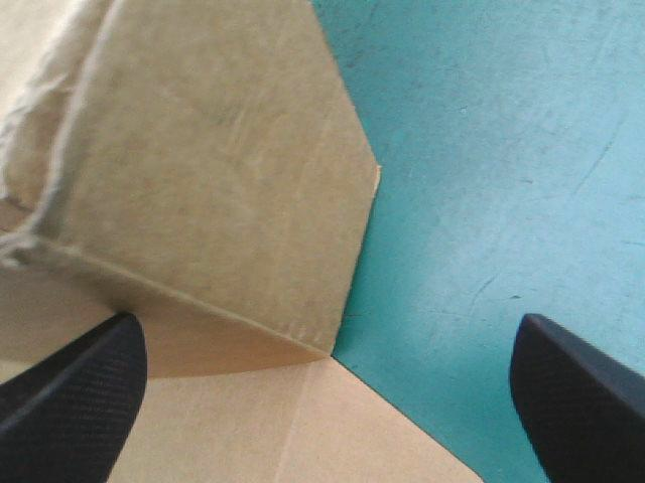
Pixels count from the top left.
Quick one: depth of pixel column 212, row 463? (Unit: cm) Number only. 25.6
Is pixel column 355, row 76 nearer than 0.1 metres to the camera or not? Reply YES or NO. NO
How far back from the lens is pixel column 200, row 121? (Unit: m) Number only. 0.118
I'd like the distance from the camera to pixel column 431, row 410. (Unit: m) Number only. 0.230
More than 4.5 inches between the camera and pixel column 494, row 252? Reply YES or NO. YES
